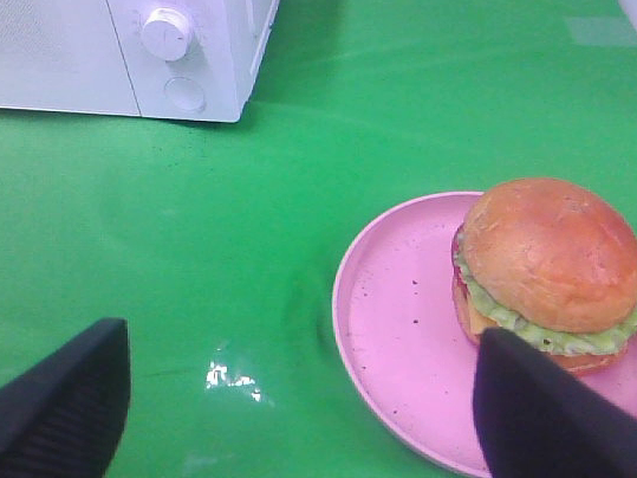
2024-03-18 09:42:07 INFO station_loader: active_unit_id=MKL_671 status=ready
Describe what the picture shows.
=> A burger sits on a round pink plate on a green surface, with part of a white box-like object with knobs at the top left and two dark, blurry gripper fingers at the bottom.
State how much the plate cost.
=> Can't tell from the photo.
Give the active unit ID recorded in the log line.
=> MKL_671
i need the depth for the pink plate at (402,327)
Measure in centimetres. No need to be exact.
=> 43 centimeters.
